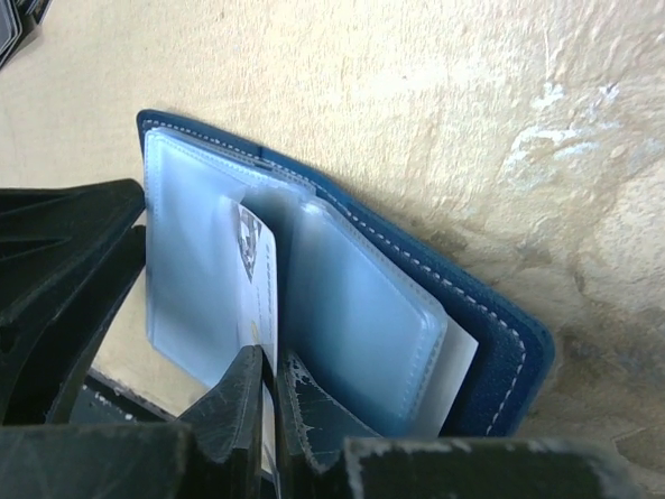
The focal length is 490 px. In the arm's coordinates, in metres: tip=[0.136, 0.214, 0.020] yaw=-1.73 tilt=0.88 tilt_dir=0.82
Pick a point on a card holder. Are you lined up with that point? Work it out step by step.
Card holder: pixel (500, 348)
Going straight down, the gripper lands at: (311, 341)
Gap right in the image ≈ 0.060 m
Gap up in the image ≈ 0.024 m
Image right, in the arm's axes = (cos(yaw), sin(yaw)) = (cos(-1.73), sin(-1.73)) = (-0.159, -0.987)
Image up, in the arm's axes = (-sin(yaw), cos(yaw)) = (0.987, -0.159)
Move = gap right * image right + gap up * image up = 0.060 * (-0.159, -0.987) + 0.024 * (0.987, -0.159) = (0.014, -0.063) m
New position = tip + move = (0.136, 0.214) + (0.014, -0.063) = (0.150, 0.151) m
Length of the move = sqrt(0.014^2 + (-0.063)^2) = 0.065 m
Lined up (within 0.02 m)? 0.065 >= 0.02, so no
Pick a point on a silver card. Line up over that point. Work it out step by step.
Silver card: pixel (259, 280)
Going straight down, the gripper lands at: (311, 341)
Gap right in the image ≈ -0.002 m
Gap up in the image ≈ 0.027 m
Image right, in the arm's axes = (cos(yaw), sin(yaw)) = (cos(-1.73), sin(-1.73)) = (-0.159, -0.987)
Image up, in the arm's axes = (-sin(yaw), cos(yaw)) = (0.987, -0.159)
Move = gap right * image right + gap up * image up = -0.002 * (-0.159, -0.987) + 0.027 * (0.987, -0.159) = (0.027, -0.002) m
New position = tip + move = (0.136, 0.214) + (0.027, -0.002) = (0.163, 0.212) m
Length of the move = sqrt(0.027^2 + (-0.002)^2) = 0.027 m
Lined up before the move (within 0.02 m)? 0.027 >= 0.02, so no
